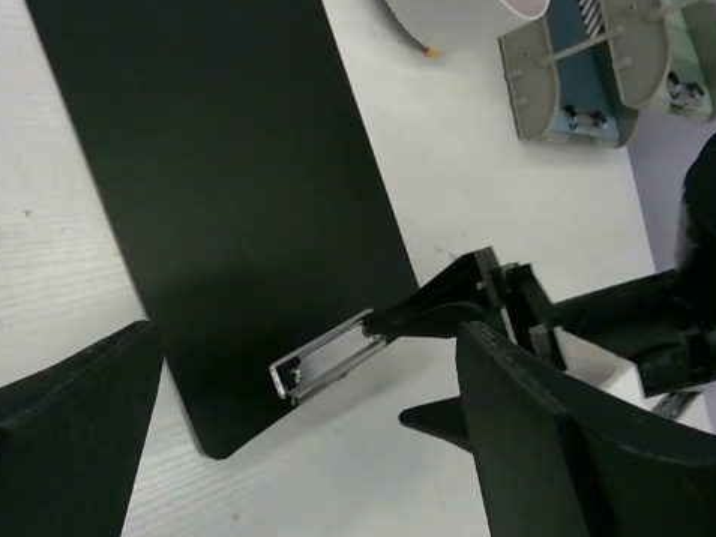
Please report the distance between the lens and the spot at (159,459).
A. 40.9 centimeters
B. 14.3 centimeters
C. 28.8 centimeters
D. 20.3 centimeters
C.
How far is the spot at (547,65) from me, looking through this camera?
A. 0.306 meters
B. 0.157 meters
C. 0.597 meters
C.
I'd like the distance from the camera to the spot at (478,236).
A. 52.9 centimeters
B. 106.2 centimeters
A.
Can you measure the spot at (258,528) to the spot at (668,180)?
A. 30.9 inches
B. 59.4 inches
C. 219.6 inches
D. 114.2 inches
A.
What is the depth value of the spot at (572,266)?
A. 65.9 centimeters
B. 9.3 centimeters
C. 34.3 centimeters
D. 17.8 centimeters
A.
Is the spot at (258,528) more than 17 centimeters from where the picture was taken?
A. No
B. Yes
B.
